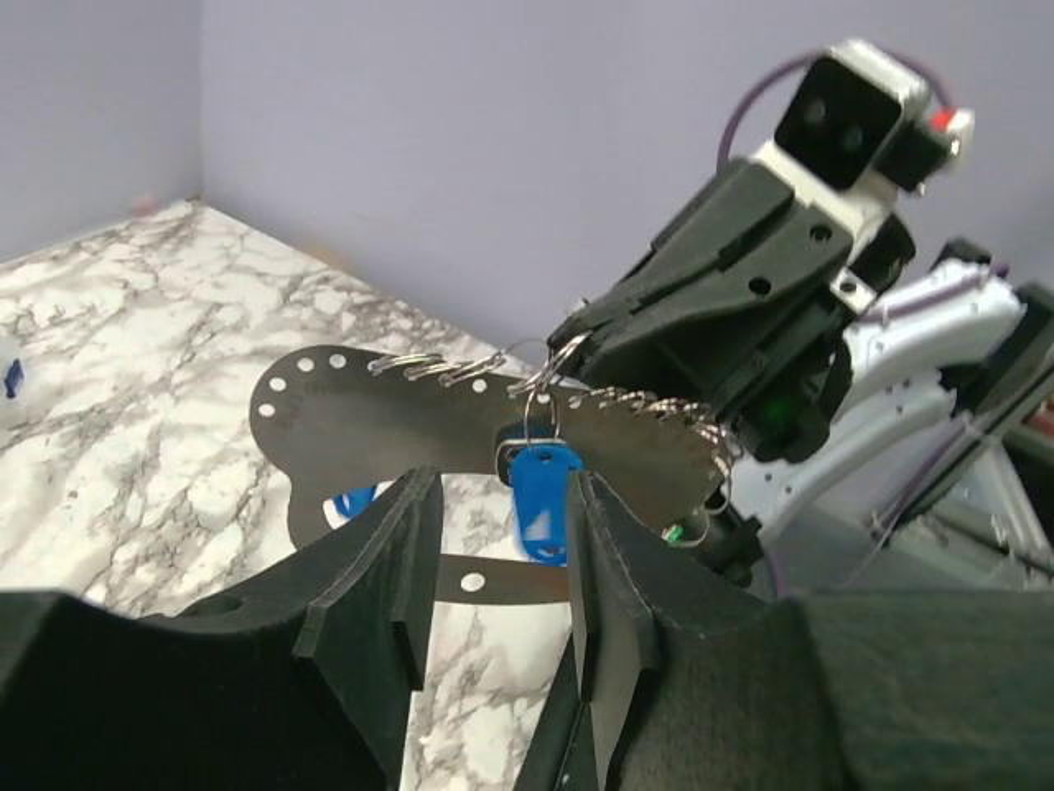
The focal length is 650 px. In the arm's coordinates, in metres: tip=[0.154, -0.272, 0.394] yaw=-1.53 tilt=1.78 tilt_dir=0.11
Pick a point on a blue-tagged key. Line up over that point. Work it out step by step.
Blue-tagged key: pixel (539, 470)
Spot straight below the gripper: below the image
Gap right in the image: about 0.016 m
Gap up in the image: about 0.033 m
Image right, in the arm's axes = (cos(yaw), sin(yaw)) = (cos(-1.53), sin(-1.53)) = (0.041, -0.999)
Image up, in the arm's axes = (-sin(yaw), cos(yaw)) = (0.999, 0.041)
Move = gap right * image right + gap up * image up = 0.016 * (0.041, -0.999) + 0.033 * (0.999, 0.041) = (0.034, -0.015) m
Goal = tip + move = (0.154, -0.272) + (0.034, -0.015) = (0.188, -0.287) m
Distance to move = sqrt(0.034^2 + (-0.015)^2) = 0.037 m
Already lined up (within 0.02 m)? 0.037 >= 0.02, so no
